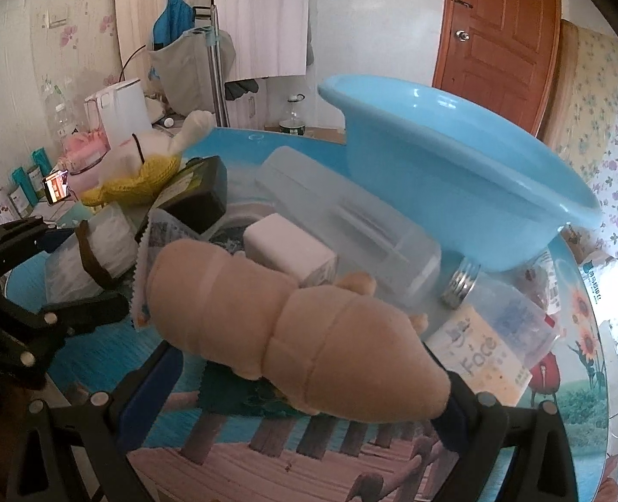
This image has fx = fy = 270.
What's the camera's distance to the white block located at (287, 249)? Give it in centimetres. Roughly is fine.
12 centimetres.
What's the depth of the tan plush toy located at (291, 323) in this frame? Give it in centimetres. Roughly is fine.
Around 8 centimetres.
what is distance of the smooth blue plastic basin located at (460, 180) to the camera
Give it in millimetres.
110 millimetres from the camera.
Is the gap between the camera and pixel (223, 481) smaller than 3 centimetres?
no
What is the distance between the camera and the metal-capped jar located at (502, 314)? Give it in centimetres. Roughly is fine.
11 centimetres or so.
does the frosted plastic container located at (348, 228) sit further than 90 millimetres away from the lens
yes
